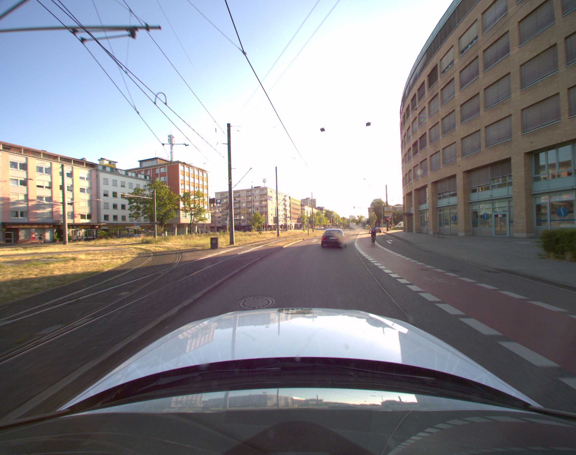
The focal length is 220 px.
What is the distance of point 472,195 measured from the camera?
22651 millimetres

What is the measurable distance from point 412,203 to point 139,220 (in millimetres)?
67784

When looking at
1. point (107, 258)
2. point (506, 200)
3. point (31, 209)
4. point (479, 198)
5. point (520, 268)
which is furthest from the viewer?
point (31, 209)

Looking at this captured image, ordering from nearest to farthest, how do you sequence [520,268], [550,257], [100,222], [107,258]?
[520,268] → [550,257] → [107,258] → [100,222]

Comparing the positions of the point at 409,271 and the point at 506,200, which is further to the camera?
the point at 506,200

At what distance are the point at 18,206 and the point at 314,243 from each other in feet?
183

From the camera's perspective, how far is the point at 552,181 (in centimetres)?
1615

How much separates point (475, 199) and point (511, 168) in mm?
4246

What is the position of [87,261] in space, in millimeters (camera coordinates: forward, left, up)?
(10862, 10290, -1735)

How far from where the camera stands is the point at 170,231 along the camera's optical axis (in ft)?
228

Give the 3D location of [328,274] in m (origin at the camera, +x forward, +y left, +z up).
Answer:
(7.00, -1.17, -1.55)

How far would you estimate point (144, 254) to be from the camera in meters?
14.7

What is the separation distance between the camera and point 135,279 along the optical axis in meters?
6.89

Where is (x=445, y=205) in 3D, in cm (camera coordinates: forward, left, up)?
(2635, -1874, 251)

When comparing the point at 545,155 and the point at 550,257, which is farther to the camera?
the point at 545,155

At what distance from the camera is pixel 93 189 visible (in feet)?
165

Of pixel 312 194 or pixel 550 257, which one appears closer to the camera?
pixel 550 257

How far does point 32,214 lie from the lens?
41.0 meters

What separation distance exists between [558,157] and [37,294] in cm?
2867

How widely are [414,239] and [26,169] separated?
66642 millimetres

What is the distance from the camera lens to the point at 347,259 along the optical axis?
10.3 metres

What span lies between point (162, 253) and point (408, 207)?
127ft

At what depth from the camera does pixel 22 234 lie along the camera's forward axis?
40065 millimetres
